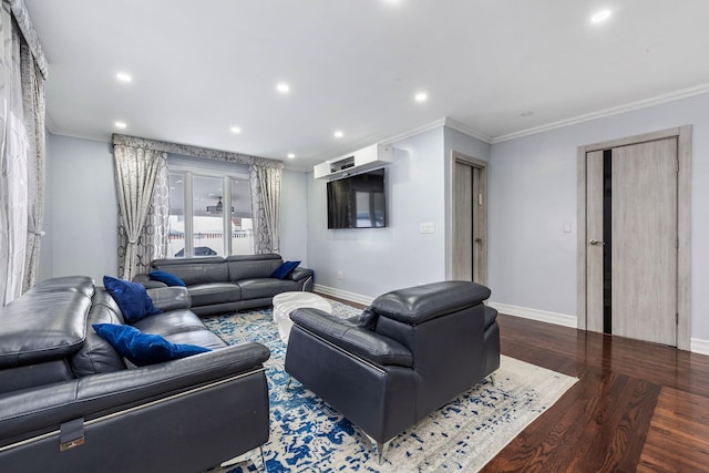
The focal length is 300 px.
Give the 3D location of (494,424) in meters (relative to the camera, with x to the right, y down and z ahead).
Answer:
(0.83, 1.12, 1.77)

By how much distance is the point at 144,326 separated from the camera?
7.54 ft

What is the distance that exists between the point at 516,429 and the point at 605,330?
2.54m

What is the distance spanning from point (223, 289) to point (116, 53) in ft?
9.12

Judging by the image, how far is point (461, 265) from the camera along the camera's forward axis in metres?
4.11

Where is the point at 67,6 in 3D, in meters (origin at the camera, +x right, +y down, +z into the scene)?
(-1.75, -1.40, 1.82)

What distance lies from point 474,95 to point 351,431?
122 inches

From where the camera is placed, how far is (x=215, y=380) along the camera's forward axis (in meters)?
1.26

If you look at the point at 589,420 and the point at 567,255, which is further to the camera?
the point at 567,255

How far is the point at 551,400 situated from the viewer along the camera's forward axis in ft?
6.66

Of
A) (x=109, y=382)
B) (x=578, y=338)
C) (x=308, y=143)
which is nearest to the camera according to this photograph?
(x=109, y=382)

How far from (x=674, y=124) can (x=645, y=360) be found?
2.29m

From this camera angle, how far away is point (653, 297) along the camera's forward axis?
122 inches

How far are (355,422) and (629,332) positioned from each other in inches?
135

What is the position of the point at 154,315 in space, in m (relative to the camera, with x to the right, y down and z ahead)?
(-1.77, 0.70, 2.64)

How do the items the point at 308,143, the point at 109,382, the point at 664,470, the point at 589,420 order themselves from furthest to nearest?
the point at 308,143 > the point at 589,420 > the point at 664,470 > the point at 109,382

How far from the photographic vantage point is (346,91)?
2902 mm

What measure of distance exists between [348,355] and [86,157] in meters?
4.80

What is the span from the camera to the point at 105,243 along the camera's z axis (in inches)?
168

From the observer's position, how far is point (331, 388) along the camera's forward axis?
1714mm

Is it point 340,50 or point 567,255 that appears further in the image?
point 567,255

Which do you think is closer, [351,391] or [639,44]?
[351,391]

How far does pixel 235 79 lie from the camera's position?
8.70ft
